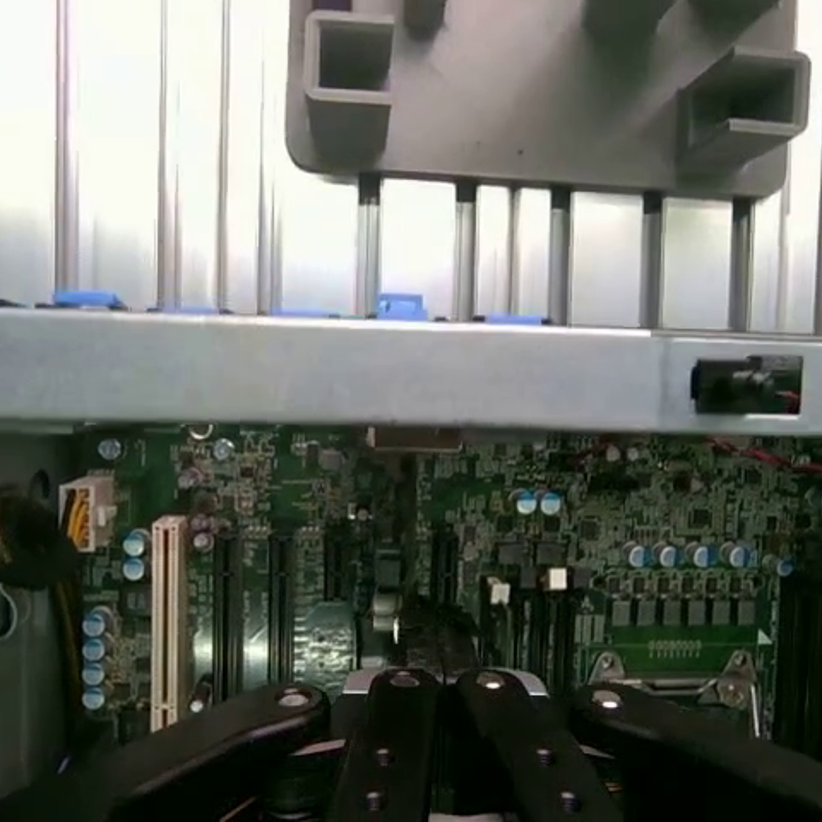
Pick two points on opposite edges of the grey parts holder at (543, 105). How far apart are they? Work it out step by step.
Actual size ≈ 19.3 cm
Opposite edges: (286, 99), (807, 99)
Size in pixels = 807 - 286 = 521 px
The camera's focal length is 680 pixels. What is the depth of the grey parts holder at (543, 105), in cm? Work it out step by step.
Distance = focal length * actual size / size in pixels = 680 * 19.3 / 521 = 25.2 cm
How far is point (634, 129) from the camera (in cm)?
27.6
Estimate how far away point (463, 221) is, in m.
0.278
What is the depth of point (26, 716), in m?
0.224
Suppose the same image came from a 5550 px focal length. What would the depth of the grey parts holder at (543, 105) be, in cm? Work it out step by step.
Distance = focal length * actual size / size in pixels = 5550 * 19.3 / 521 = 205.6 cm
